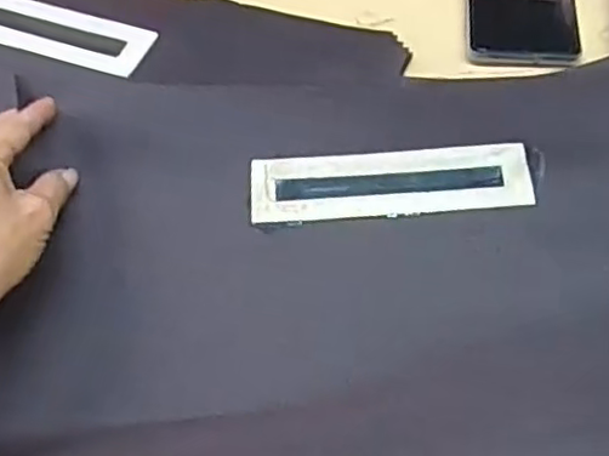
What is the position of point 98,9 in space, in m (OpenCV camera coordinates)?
(-0.138, -0.148, 0.511)

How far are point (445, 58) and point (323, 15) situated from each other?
9.4 centimetres

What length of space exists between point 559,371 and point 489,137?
0.14 metres

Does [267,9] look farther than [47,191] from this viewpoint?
Yes

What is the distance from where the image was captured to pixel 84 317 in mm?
395

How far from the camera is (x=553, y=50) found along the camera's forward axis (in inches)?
18.15

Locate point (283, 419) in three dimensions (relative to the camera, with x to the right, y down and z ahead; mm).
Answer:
(-9, 89, 351)

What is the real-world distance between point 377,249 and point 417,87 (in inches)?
4.56

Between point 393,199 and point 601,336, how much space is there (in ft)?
0.43

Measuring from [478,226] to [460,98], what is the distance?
0.09m

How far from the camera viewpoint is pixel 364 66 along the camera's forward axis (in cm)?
46.8

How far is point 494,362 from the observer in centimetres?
36.3

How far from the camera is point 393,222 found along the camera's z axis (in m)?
0.41

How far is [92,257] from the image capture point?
412 mm

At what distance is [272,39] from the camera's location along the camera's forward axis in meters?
0.49

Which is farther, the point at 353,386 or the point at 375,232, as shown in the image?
the point at 375,232

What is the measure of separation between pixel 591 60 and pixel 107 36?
309 mm

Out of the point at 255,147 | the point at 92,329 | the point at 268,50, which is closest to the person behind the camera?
the point at 92,329

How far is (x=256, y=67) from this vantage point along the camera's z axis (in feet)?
1.55

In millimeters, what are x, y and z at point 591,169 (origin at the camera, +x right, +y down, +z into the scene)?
(162, -33, 403)

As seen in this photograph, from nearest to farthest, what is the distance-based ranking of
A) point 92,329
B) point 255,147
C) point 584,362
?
point 584,362 → point 92,329 → point 255,147

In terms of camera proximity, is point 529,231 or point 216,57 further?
point 216,57

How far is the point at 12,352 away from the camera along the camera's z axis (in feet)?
1.27
